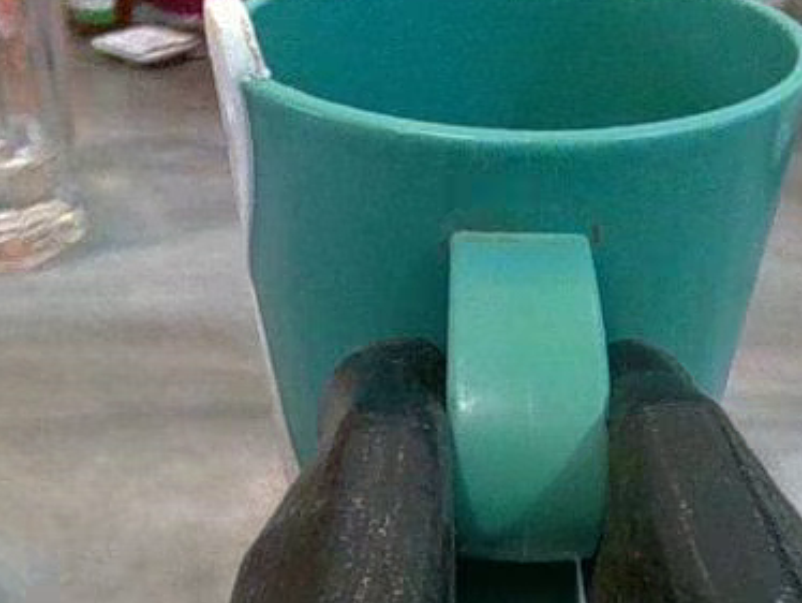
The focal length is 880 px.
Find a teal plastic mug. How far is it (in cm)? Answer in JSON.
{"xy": [515, 164], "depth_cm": 9.1}
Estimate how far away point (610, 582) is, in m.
0.076
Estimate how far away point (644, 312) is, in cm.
10.9
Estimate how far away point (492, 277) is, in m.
0.091
